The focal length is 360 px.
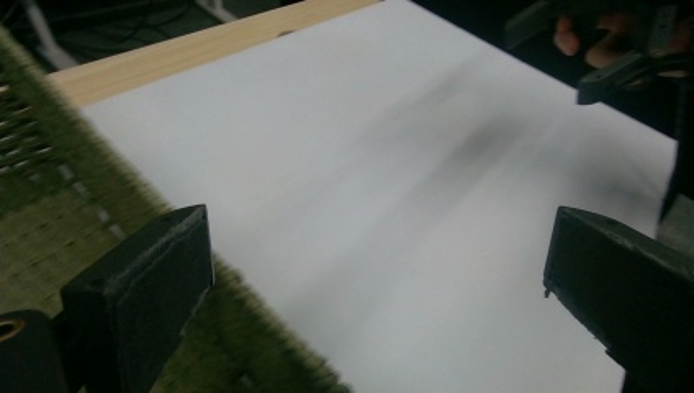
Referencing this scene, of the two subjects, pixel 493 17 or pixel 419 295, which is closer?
pixel 419 295

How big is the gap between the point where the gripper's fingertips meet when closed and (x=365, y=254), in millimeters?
190

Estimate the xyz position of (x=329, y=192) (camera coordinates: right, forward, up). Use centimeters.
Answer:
(-1.6, 33.4, 0.4)

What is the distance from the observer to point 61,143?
0.777 ft

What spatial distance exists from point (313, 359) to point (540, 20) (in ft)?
1.080

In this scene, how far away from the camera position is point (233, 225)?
294mm

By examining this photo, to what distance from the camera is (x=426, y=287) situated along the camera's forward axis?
291 millimetres

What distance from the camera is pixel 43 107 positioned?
0.703 feet

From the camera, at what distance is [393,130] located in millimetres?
408

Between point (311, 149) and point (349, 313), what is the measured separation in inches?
6.77

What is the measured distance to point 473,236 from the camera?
33.2cm

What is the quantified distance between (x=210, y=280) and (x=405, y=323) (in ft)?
0.689

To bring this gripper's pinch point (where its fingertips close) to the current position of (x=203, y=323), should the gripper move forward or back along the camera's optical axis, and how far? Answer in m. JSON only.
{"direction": "forward", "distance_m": 0.107}

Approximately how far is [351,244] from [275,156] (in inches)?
4.68

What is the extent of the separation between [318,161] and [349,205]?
6.0 centimetres

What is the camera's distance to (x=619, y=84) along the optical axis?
244 mm

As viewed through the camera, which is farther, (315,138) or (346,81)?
(346,81)

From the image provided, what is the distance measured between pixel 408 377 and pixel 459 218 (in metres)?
0.157

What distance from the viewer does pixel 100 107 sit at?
13.72 inches

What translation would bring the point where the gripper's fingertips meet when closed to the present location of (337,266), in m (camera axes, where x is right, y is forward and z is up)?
(-0.017, 0.175, -0.049)

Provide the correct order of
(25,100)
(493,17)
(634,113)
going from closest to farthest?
(25,100)
(634,113)
(493,17)

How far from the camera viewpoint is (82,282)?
0.056m

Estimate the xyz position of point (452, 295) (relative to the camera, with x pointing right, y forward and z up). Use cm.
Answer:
(8.6, 29.0, -8.1)

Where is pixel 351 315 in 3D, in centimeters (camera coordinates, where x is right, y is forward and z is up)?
(0.3, 26.4, -8.8)

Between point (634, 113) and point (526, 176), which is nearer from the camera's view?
point (526, 176)

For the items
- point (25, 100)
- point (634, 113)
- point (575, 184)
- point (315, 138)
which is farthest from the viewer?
point (634, 113)

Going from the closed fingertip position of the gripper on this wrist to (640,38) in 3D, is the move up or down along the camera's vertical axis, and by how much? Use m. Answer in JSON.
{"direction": "up", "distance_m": 0.119}
